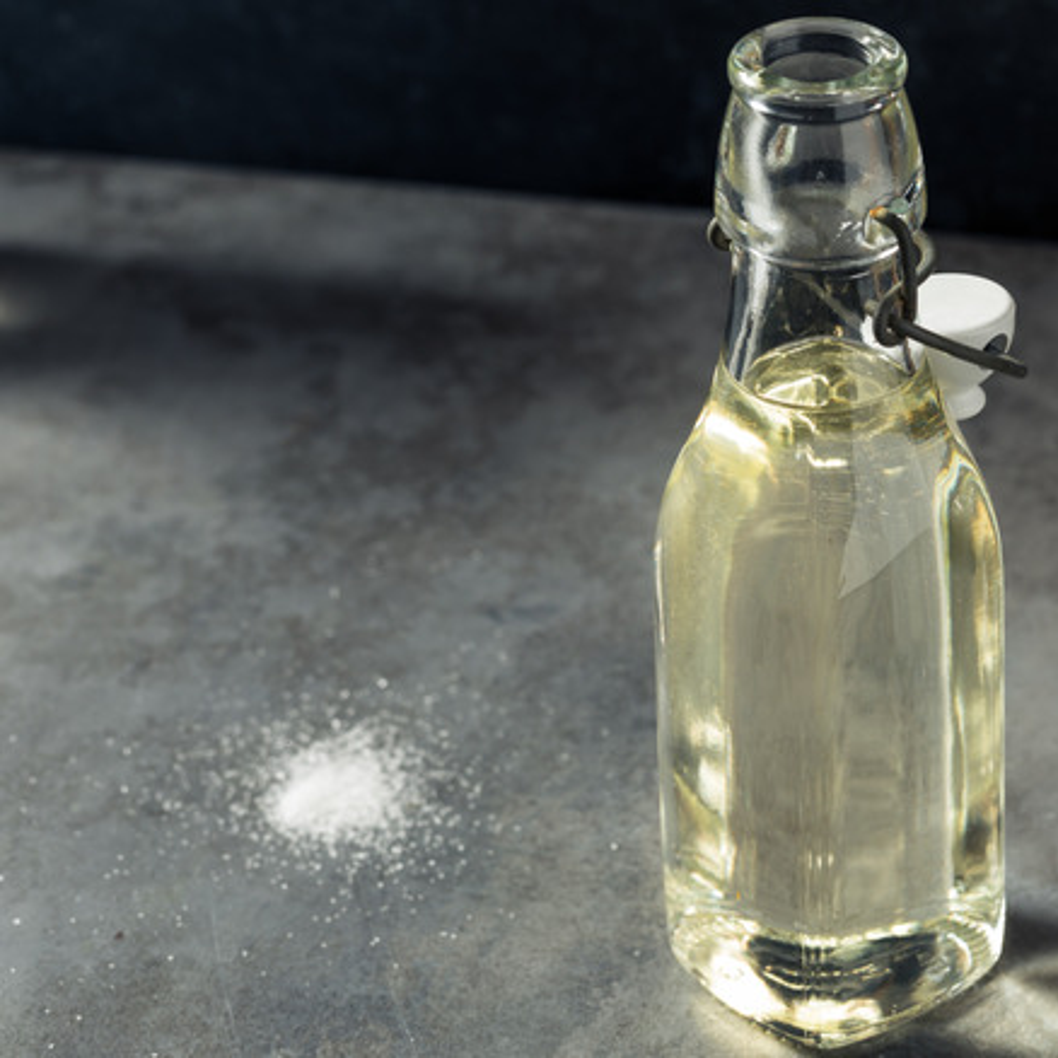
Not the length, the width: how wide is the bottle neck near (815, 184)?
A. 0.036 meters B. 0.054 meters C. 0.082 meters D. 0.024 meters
A
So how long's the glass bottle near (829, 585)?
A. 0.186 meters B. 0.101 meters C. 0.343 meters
A
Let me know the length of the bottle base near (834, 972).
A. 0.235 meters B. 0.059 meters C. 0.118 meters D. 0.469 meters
B
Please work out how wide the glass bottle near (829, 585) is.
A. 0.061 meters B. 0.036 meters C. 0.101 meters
A
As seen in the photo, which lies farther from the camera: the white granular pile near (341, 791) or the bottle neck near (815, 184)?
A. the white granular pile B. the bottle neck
A
